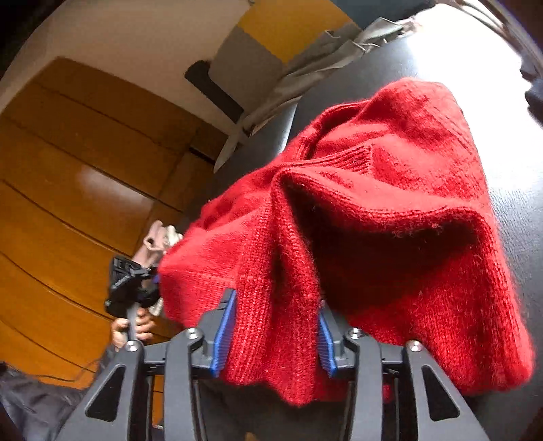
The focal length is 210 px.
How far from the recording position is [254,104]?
93.2cm

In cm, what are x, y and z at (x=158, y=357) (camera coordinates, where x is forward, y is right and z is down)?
(6.3, -4.4, 4.7)

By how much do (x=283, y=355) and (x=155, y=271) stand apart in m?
0.343

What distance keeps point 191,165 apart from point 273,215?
137.5cm

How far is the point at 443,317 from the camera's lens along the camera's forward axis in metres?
0.068

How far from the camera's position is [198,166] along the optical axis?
130.5cm

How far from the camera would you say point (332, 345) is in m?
0.072

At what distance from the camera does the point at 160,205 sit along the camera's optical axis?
114.5 centimetres

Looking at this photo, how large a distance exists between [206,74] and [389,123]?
1.254 m

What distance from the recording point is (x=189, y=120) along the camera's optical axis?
1.319 m

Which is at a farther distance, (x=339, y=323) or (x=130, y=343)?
(x=339, y=323)

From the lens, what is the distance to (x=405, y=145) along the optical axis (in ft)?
0.370

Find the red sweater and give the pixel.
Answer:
(391, 210)

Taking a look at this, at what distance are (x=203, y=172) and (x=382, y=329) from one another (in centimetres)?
142.3

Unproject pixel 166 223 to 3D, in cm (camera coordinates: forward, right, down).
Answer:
(115.7, -64.1, -9.0)

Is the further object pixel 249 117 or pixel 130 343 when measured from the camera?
pixel 249 117

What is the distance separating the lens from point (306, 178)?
9.5 centimetres

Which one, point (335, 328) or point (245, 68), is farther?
point (245, 68)
